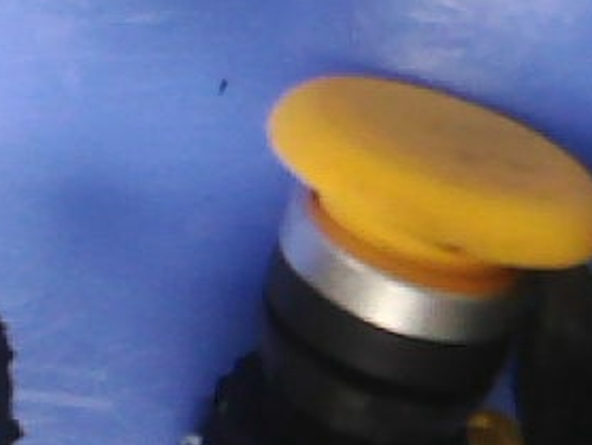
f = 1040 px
Question: Work out whether the spot at pixel (228, 186) or the spot at pixel (461, 267) is the more distant one.
[a] the spot at pixel (228, 186)
[b] the spot at pixel (461, 267)
Answer: [a] the spot at pixel (228, 186)

Question: Say the depth of the spot at pixel (552, 233).
[a] 2.8 cm
[b] 5.7 cm
[c] 11.5 cm
[d] 1.4 cm
Answer: [c] 11.5 cm

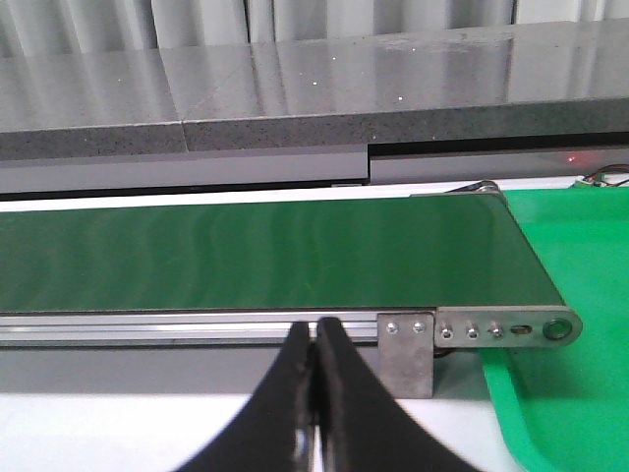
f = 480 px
Question: Work out whether the spot at pixel (562, 127) or the spot at pixel (334, 286) is the more distant one.
[a] the spot at pixel (334, 286)
[b] the spot at pixel (562, 127)
Answer: [b] the spot at pixel (562, 127)

Question: Say the depth of the spot at pixel (581, 277).
[a] 28.2 cm
[b] 40.8 cm
[c] 19.6 cm
Answer: [b] 40.8 cm

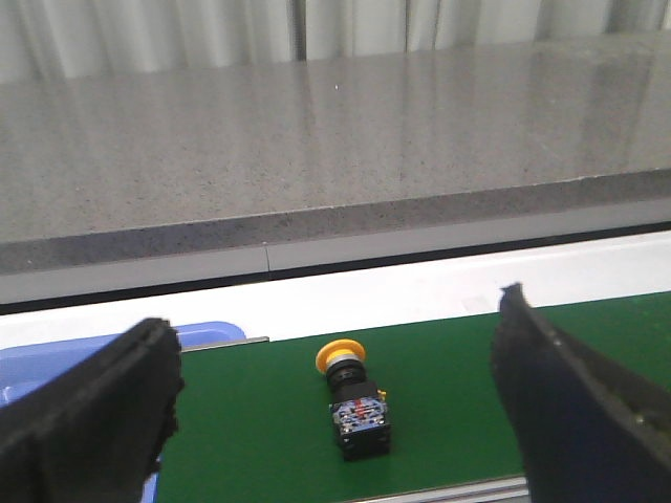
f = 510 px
Question: Work out whether the spot at pixel (617, 80) or the spot at pixel (364, 356) is the more distant one.
[a] the spot at pixel (364, 356)
[b] the spot at pixel (617, 80)
Answer: [b] the spot at pixel (617, 80)

Question: Say the depth of the spot at pixel (121, 50).
[a] 347.9 cm
[b] 103.8 cm
[c] 636.8 cm
[d] 190.0 cm
Answer: [b] 103.8 cm

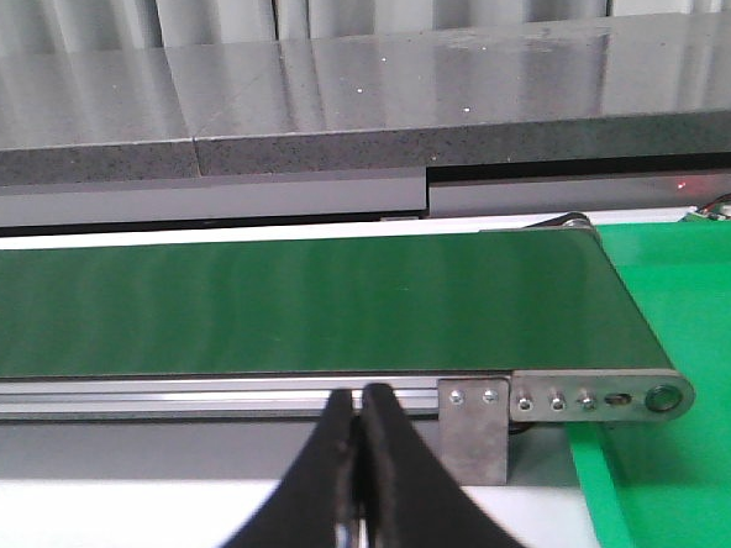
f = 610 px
Question: Work out whether the spot at pixel (667, 448) or the spot at pixel (109, 254) is the more distant one.
[a] the spot at pixel (667, 448)
[b] the spot at pixel (109, 254)
Answer: [b] the spot at pixel (109, 254)

Question: Say the depth of the spot at pixel (640, 525).
[a] 28.9 cm
[b] 8.8 cm
[c] 16.0 cm
Answer: [a] 28.9 cm

